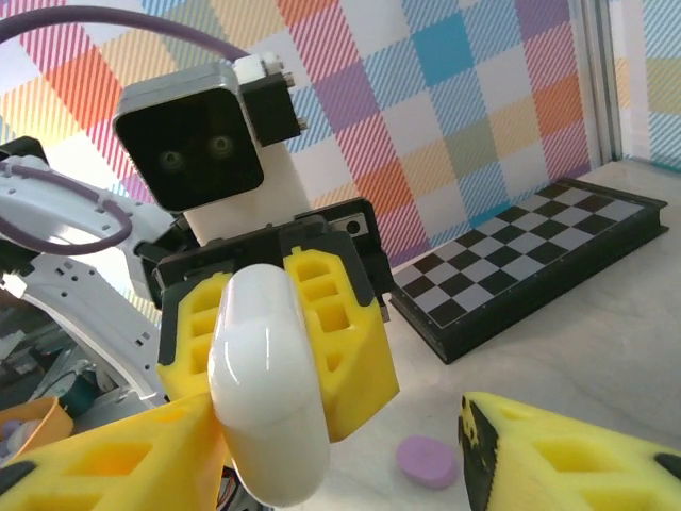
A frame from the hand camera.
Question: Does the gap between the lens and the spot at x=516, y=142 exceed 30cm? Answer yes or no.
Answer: Yes.

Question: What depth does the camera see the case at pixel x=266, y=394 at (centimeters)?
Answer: 8.0

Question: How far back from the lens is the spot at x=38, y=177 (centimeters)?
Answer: 33.2

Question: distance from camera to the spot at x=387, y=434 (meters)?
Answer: 0.477

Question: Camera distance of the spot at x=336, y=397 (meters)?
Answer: 0.103

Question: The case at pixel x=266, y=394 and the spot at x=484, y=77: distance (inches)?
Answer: 29.9

